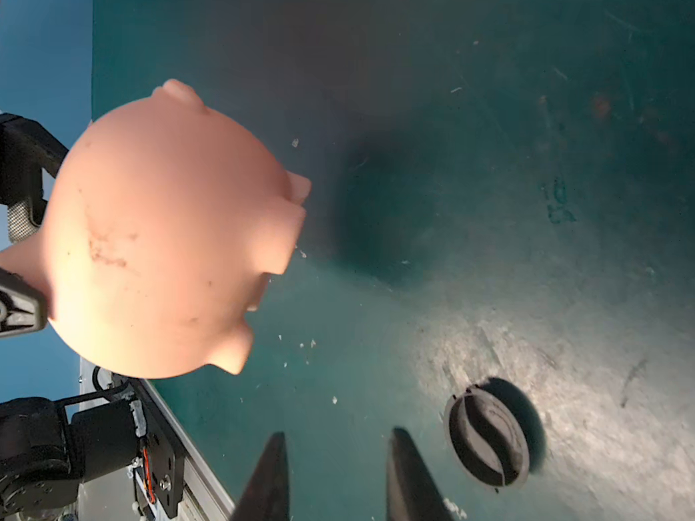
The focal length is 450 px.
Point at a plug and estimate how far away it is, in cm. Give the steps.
Pixel: (491, 433)
Edges: (454, 451), (538, 413)
Size in the image = sqrt((538 - 454)^2 + (451 - 413)^2) = 92 px
Physical size: about 3.8 cm
Distance = focal length * physical size / size in the image = 450 * 3.8 / 92 = 18.6 cm
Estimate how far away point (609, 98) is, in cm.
14.5
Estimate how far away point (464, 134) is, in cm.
18.5
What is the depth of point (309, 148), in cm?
26.3
